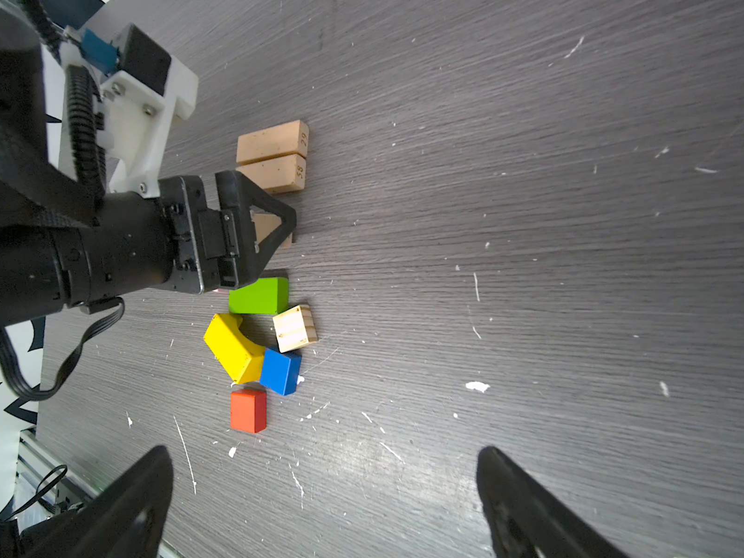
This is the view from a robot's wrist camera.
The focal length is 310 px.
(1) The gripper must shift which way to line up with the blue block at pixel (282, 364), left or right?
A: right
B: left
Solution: B: left
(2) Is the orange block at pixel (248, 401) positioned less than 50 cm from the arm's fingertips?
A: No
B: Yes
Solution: B: Yes
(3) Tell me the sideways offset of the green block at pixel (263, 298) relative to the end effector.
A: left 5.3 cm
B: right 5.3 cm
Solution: A: left 5.3 cm
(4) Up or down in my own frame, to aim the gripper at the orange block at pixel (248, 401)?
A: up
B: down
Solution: B: down
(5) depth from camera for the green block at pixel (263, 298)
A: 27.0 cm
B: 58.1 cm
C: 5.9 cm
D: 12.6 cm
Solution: A: 27.0 cm
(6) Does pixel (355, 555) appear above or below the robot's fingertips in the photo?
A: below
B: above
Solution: A: below
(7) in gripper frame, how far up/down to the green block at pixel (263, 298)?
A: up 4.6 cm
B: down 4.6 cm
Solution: B: down 4.6 cm
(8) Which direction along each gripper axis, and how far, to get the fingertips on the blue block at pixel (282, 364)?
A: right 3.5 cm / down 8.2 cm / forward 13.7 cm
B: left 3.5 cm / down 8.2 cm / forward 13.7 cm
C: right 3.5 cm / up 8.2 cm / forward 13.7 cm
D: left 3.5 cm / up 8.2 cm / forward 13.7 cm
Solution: B: left 3.5 cm / down 8.2 cm / forward 13.7 cm
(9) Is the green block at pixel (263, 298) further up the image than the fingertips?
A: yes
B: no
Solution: A: yes
